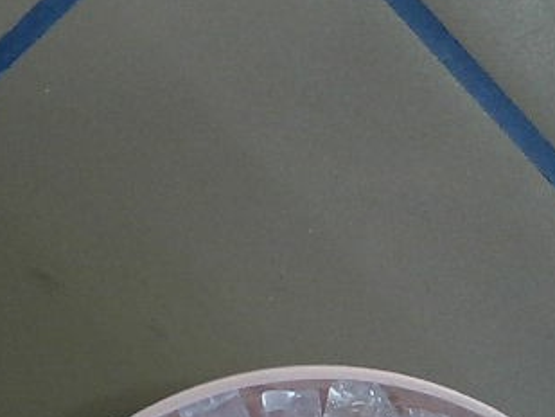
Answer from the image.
1. Give an estimate of the distance between the spot at pixel (x=15, y=221) and the spot at pixel (x=358, y=180). Answer in mm.
133
2. What's the 3D distance the spot at pixel (x=239, y=175) to the spot at pixel (x=460, y=209), in mm?
87
3. The spot at pixel (x=412, y=144) is how far from the camera, in mm?
325
4. Quick check: how far is the spot at pixel (x=412, y=144) from the spot at pixel (x=47, y=26), in mm?
145
